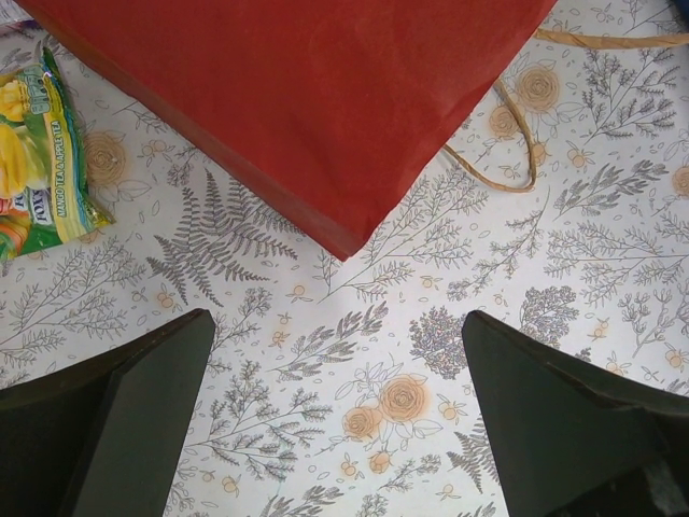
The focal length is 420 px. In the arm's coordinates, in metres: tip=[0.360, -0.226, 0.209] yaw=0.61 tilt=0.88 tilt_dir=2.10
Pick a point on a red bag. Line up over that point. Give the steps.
Red bag: at (324, 101)
Going straight down, the gripper lands at: (317, 286)
Offset right in the image ≈ -0.002 m
Offset up in the image ≈ 0.093 m
Image right, in the arm's axes = (cos(yaw), sin(yaw)) = (cos(0.61), sin(0.61)) = (0.820, 0.573)
Image up, in the arm's axes = (-sin(yaw), cos(yaw)) = (-0.573, 0.820)
Move = offset right × image right + offset up × image up = -0.002 × (0.820, 0.573) + 0.093 × (-0.573, 0.820) = (-0.055, 0.075) m
New position = tip + move = (0.360, -0.226) + (-0.055, 0.075) = (0.305, -0.151) m
Length of the move = √((-0.055)² + 0.075²) = 0.093 m
Lined up to begin with (within 0.02 m)? 0.093 ≥ 0.02, so no
